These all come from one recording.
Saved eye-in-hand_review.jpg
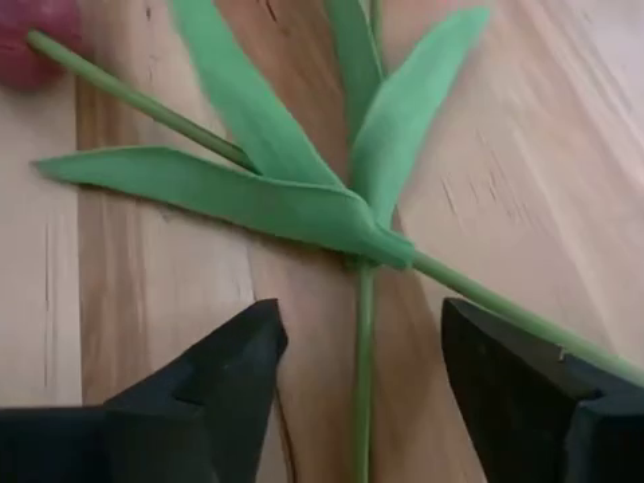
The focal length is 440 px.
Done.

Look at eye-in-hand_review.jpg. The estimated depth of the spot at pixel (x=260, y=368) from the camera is 8.4 cm.
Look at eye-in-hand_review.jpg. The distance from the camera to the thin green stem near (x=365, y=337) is 10.6 cm.
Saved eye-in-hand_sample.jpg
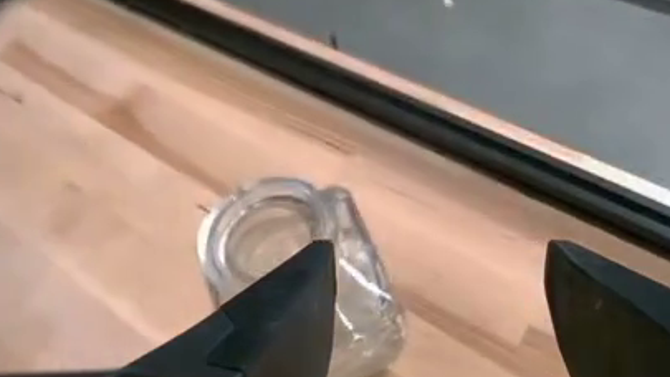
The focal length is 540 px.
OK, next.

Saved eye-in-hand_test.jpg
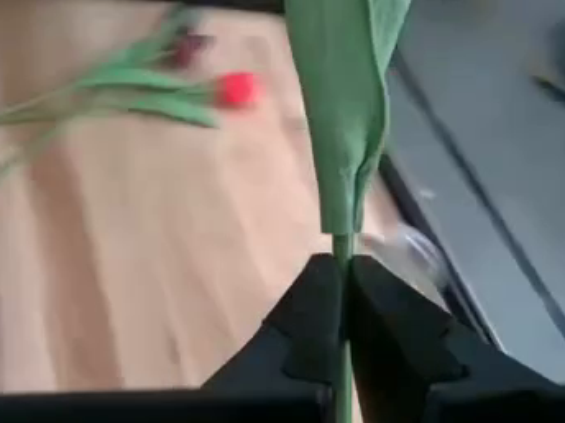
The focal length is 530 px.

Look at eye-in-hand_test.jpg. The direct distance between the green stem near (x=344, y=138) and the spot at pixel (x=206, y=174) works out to 42.8 cm.
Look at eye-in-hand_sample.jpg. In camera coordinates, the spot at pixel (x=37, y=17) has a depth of 49.3 cm.
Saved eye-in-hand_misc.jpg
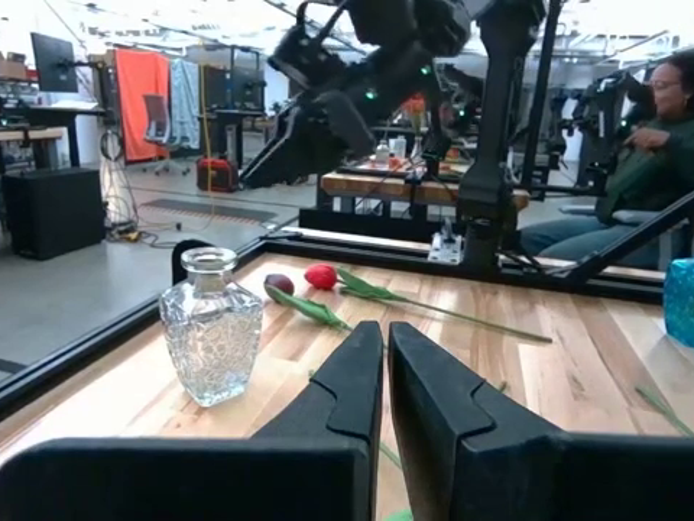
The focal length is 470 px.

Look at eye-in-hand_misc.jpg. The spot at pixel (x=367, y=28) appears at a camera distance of 40.0 cm.
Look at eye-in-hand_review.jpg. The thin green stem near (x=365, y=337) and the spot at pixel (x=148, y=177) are 7.0 cm apart.
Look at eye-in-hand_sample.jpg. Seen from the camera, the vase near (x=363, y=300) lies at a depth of 20.0 cm.
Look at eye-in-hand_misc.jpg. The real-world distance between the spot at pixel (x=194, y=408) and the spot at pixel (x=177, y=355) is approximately 5.0 cm.
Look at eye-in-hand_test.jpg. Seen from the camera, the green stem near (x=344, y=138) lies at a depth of 10.4 cm.
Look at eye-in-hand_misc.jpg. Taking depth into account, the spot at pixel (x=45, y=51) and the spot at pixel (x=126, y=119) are 68.7 cm apart.
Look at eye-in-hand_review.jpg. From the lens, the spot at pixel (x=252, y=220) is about 11.1 cm away.
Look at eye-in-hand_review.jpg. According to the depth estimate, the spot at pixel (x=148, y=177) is 11.6 cm from the camera.
